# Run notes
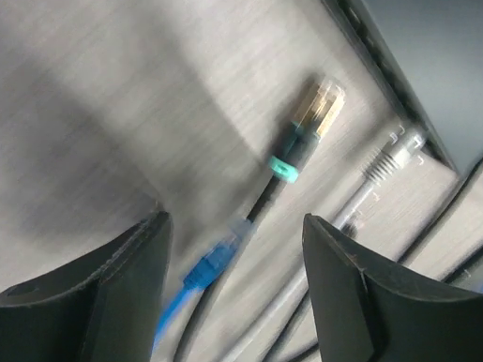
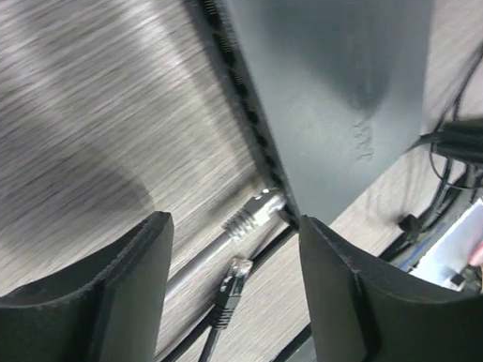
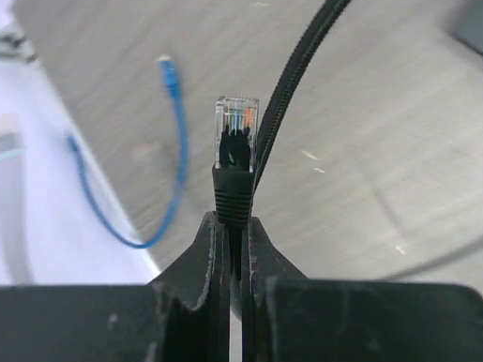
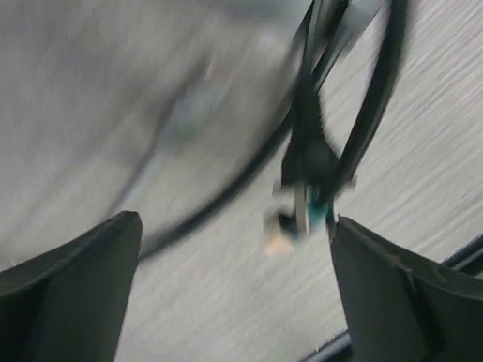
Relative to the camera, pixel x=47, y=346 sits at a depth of 8 centimeters.
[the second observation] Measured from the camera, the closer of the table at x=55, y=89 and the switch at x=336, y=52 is the table.
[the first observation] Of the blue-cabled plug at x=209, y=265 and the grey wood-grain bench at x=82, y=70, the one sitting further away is the blue-cabled plug.
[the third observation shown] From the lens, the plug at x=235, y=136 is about 10 centimeters away.
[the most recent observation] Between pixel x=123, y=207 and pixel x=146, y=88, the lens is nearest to pixel x=146, y=88.
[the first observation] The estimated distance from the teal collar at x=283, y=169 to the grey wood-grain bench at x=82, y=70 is 9 centimeters.
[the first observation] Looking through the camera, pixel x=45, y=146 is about 12 centimeters away.
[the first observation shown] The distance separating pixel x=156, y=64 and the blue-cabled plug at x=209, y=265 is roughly 8 centimeters.
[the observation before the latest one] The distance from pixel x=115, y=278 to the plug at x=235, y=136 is 43 centimeters.
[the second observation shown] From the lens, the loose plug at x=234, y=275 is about 22 centimeters away.
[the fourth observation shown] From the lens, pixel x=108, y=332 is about 11 centimeters away.
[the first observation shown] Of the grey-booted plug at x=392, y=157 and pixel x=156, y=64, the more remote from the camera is the grey-booted plug at x=392, y=157.
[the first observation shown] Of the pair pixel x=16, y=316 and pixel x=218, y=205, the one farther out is pixel x=218, y=205.
